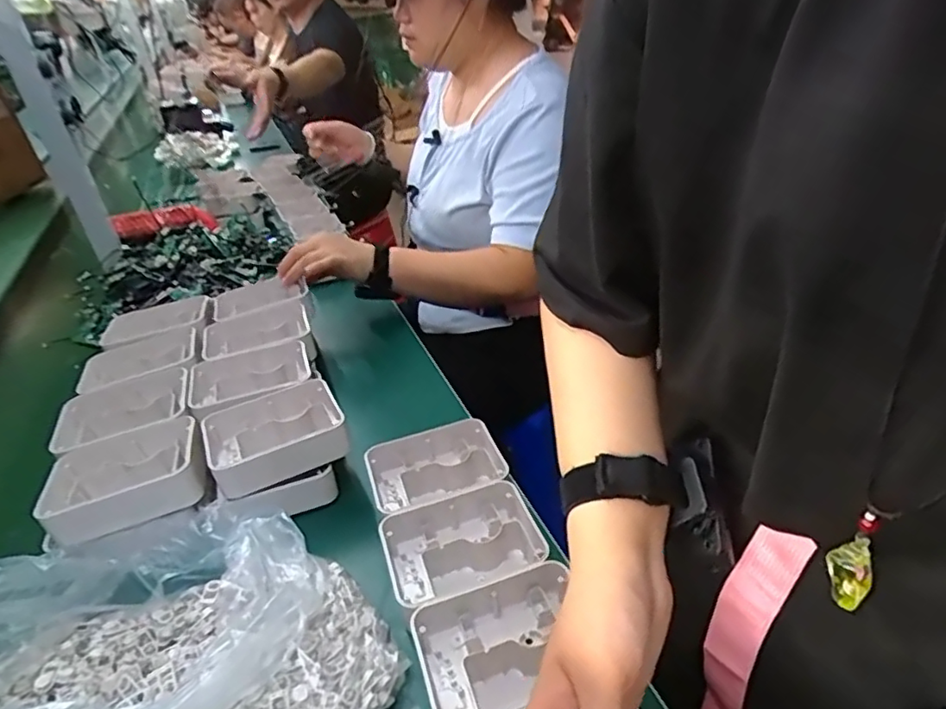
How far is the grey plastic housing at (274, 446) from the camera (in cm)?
58.3
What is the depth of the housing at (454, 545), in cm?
50.7
